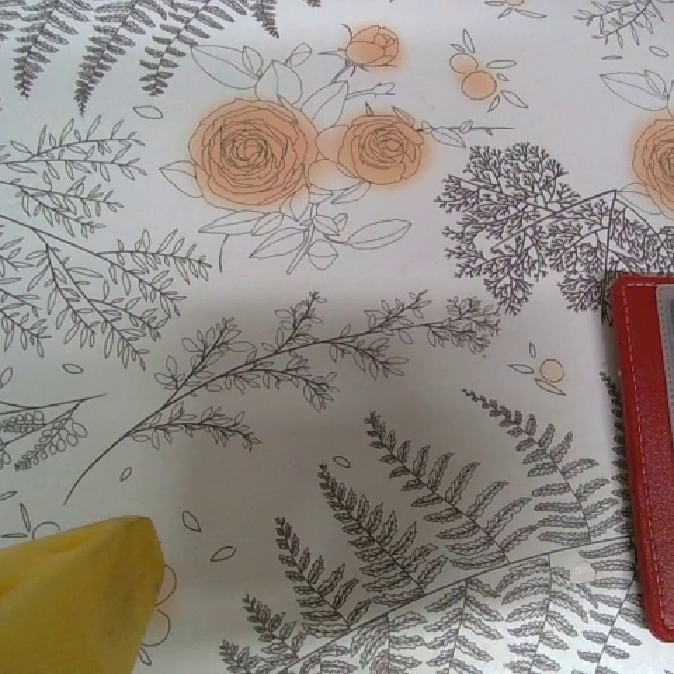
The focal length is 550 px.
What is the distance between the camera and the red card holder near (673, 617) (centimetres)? 14.7cm
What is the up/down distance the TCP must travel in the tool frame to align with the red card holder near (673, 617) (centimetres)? 6.0cm down
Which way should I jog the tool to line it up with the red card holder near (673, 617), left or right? Right
